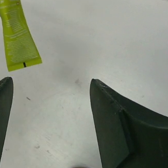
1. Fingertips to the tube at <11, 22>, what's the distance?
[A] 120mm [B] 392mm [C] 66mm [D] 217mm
A
